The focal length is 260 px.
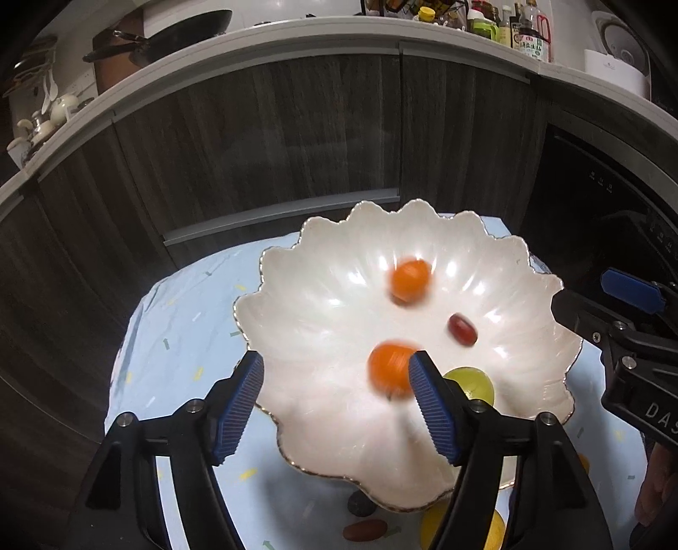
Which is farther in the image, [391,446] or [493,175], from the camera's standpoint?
[493,175]

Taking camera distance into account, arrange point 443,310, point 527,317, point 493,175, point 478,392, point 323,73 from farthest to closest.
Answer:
point 493,175 > point 323,73 > point 443,310 > point 527,317 > point 478,392

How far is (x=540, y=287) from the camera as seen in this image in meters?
0.191

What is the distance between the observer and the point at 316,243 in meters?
0.263

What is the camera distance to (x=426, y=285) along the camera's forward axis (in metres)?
0.239

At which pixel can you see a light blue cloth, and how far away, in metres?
(182,321), 0.267 metres

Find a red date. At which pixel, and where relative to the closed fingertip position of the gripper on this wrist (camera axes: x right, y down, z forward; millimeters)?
(463, 329), offset (116, 2, 83)

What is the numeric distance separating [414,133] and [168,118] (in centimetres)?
50.0

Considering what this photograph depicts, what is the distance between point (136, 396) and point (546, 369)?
0.386 m

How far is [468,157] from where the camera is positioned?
503 millimetres

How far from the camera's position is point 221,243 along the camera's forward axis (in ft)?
1.884

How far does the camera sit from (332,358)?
226 millimetres

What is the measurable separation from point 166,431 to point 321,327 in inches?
7.45

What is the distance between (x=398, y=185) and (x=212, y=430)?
0.586 meters

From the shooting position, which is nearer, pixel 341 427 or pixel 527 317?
pixel 341 427

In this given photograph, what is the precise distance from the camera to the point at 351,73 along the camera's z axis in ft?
1.166

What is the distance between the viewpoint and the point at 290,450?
121 mm

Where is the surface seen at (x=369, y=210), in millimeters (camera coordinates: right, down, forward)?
(37, -86, 276)

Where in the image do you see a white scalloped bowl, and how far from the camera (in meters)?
(339, 262), 0.274 meters

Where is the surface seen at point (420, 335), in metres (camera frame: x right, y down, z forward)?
(0.080, 0.045, 0.235)
